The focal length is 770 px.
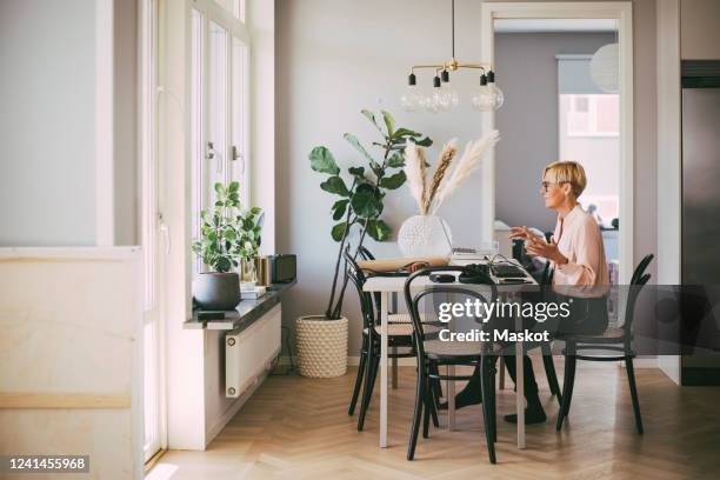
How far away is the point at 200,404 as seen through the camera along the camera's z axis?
3676 mm

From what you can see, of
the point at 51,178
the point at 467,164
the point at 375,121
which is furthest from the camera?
the point at 375,121

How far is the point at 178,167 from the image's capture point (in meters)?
3.61

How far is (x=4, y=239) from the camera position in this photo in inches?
107

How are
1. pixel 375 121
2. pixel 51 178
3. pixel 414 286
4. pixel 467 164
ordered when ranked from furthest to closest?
pixel 375 121 → pixel 467 164 → pixel 414 286 → pixel 51 178

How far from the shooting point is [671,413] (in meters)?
4.39

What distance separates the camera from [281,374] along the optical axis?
545 cm

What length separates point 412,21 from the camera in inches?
223

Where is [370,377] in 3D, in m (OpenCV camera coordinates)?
(0.05, 0.73, 4.07)

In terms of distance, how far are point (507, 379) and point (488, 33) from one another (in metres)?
2.49

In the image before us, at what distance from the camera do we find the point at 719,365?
16.7 ft

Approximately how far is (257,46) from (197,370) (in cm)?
271

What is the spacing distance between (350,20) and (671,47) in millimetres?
2262

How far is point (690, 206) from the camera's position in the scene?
16.8ft

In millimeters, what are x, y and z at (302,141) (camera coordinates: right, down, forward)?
(-422, -727, 5680)

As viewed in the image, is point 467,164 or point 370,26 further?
point 370,26

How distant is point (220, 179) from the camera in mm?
4637

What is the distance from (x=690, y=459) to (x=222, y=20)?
3.48 metres

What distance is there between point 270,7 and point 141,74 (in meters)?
2.36

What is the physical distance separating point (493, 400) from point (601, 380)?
1.91m

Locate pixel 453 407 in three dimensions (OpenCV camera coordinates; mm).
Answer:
(484, 868, 3975)

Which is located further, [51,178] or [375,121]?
[375,121]

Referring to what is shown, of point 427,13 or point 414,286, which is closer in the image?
point 414,286
